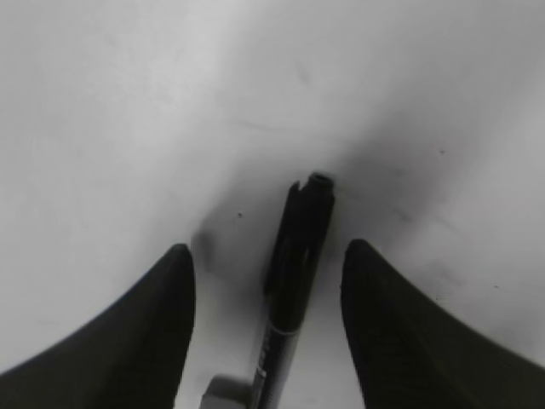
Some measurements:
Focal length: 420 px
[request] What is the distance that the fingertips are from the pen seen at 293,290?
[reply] 8 mm
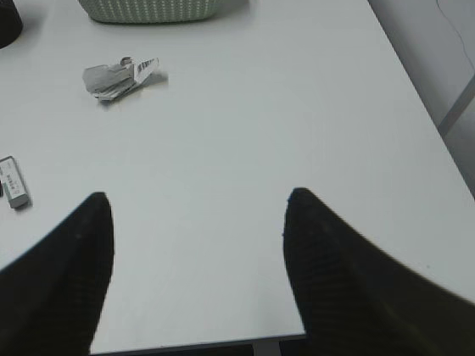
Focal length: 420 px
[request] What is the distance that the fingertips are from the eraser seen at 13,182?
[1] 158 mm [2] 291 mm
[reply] [2] 291 mm
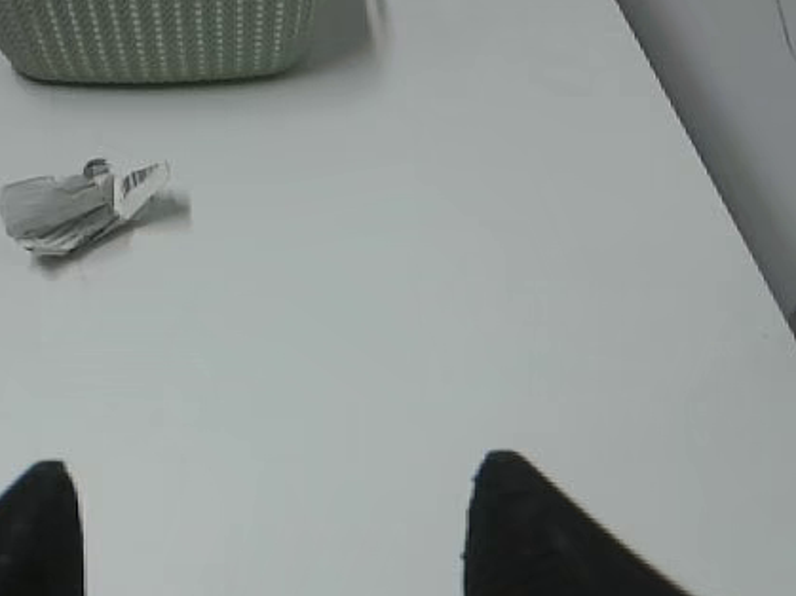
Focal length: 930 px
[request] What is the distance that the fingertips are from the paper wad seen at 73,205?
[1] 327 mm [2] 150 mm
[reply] [1] 327 mm
